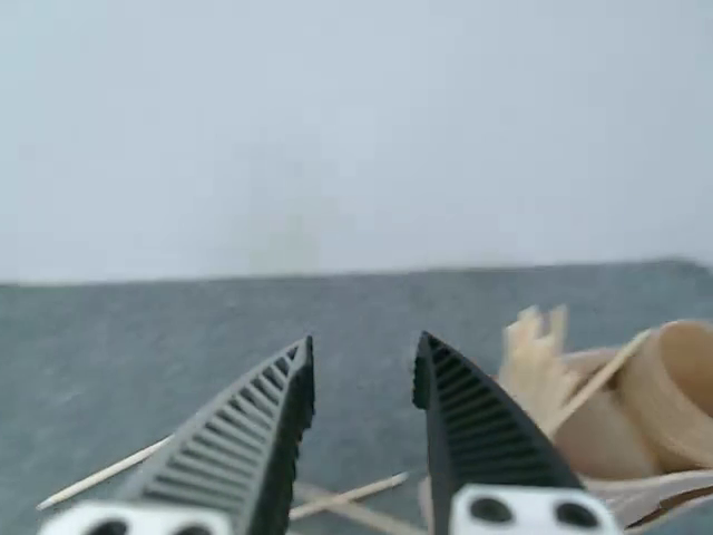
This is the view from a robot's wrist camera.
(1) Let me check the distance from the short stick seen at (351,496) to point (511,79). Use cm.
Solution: Roughly 35.6 cm in a straight line.
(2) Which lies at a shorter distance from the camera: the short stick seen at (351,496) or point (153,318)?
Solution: The short stick seen at (351,496) is in front.
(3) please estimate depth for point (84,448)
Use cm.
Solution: I'd estimate 33.8 cm.
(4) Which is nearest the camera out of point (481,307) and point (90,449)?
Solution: Point (90,449) is the nearer one.
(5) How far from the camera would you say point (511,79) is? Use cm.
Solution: It's roughly 42.9 cm from the lens.
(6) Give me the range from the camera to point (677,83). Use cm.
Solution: Somewhere near 46.8 cm.
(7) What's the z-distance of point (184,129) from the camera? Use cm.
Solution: That's 39.5 cm.
